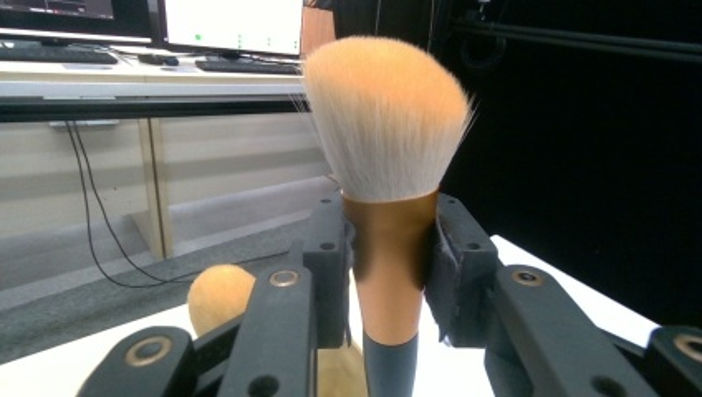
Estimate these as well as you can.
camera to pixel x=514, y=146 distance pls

Approximately 1.2 m.

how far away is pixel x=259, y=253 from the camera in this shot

The camera is 1.6 m from pixel x=259, y=253.

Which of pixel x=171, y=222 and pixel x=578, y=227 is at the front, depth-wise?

pixel x=578, y=227

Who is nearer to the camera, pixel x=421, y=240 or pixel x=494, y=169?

That's pixel x=421, y=240.

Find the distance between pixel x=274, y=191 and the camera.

1.8 m.

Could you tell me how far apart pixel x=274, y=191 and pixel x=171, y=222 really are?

That's roughly 0.5 m.

